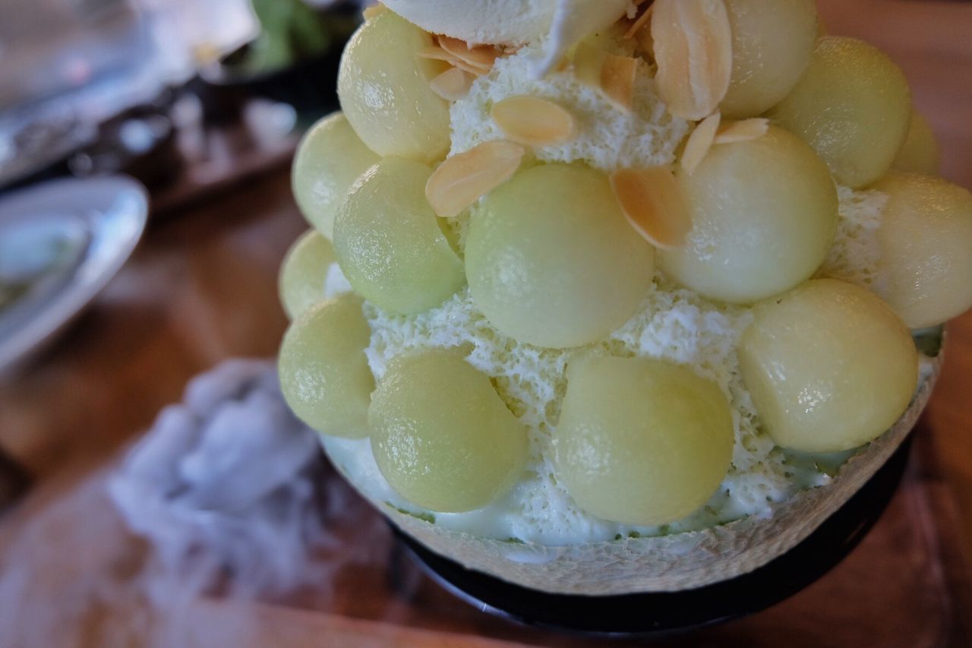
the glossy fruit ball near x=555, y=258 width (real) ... 1.1in
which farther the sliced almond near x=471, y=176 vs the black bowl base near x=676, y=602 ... the black bowl base
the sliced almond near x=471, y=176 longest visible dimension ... 0.7in
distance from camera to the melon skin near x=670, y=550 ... 5.8in
